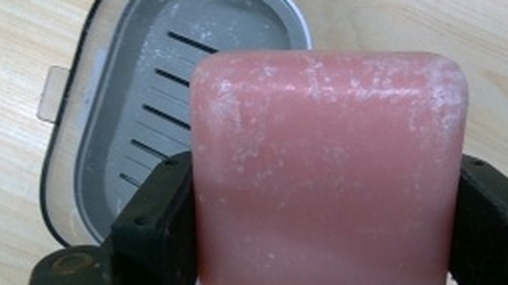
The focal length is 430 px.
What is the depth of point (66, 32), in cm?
21.3
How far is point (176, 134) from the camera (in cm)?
18.5
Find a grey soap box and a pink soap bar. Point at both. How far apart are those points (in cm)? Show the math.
Grey soap box: at (184, 6), depth ≈ 17.9 cm
Pink soap bar: at (327, 130), depth ≈ 7.2 cm
Difference in the image plane ≈ 7.5 cm
Depth difference = 17.9 - 7.2 = 10.7 cm
Straight-line distance = sqrt(difference in the image plane^2 + depth difference^2) = sqrt(7.5^2 + 10.7^2) = 13.1 cm
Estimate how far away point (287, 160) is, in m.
0.073
